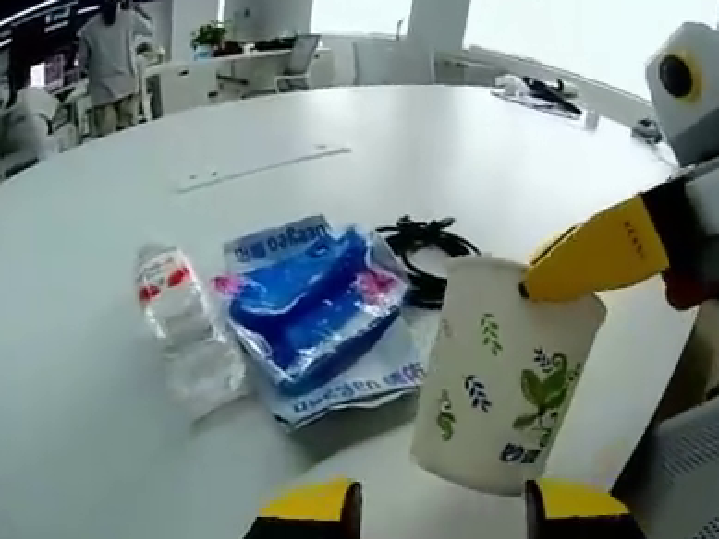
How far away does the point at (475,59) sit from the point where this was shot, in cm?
255.3 cm
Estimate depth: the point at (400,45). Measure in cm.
170.0 cm
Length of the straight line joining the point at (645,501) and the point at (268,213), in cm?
44.8 cm
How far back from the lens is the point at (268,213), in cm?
44.3 cm
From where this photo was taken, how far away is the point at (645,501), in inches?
6.3 in
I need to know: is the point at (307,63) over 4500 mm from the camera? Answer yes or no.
no
